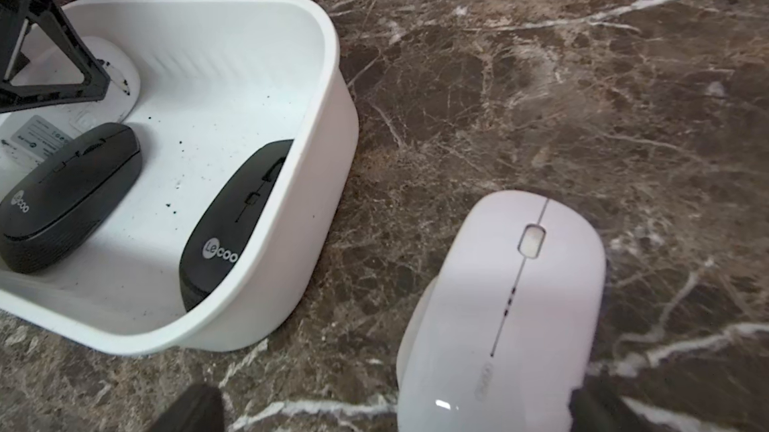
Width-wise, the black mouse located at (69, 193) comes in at 0.05 meters.
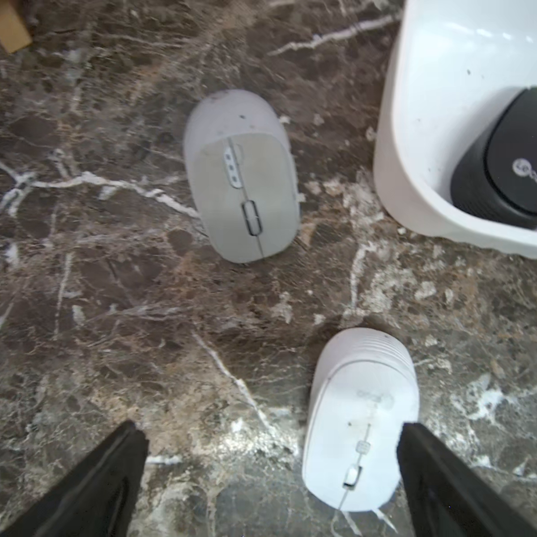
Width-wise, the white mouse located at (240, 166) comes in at 0.06 meters.
